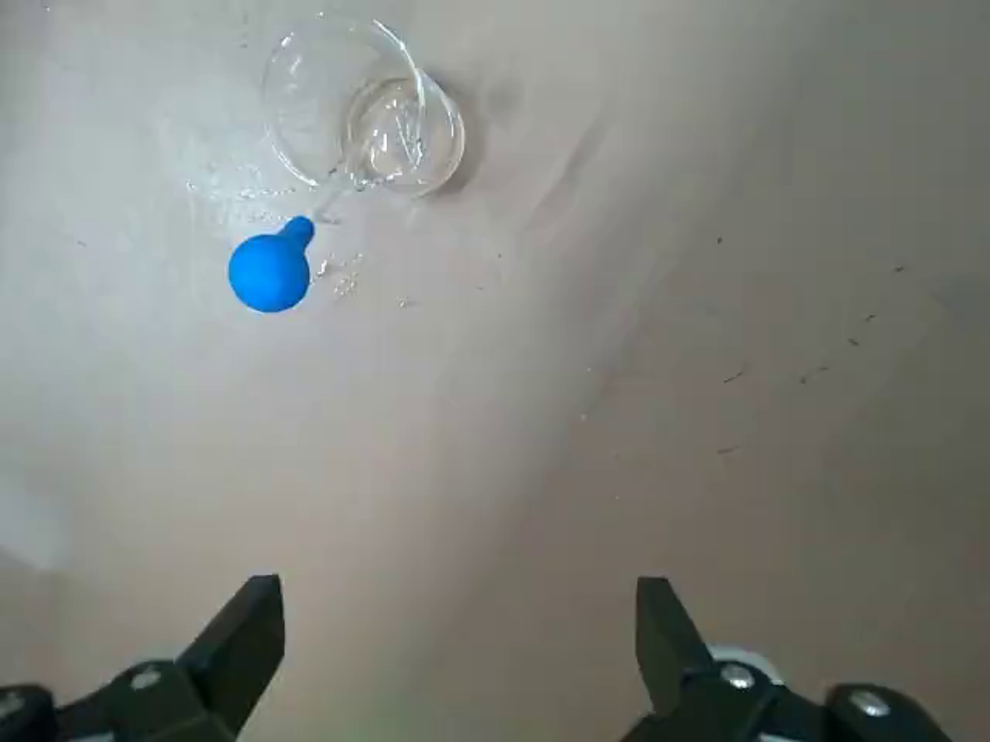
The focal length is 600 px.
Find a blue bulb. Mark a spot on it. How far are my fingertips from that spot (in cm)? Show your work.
Where the fingertips would meet: at (464, 583), depth ≈ 15.6 cm
Blue bulb: at (269, 269), depth ≈ 25.4 cm
Ahead = object depth − fingertip depth = 25.4 − 15.6 = 9.8 cm
Right of the fingertips ≈ -8.8 cm
Down from the fingertips ≈ -9.9 cm
Total distance = √(ahead² + right² + down²) = √(9.8² + (-8.8)² + (-9.9)²) = 16.5 cm
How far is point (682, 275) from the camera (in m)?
0.43
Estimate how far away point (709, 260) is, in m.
0.42
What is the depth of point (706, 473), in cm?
45.8
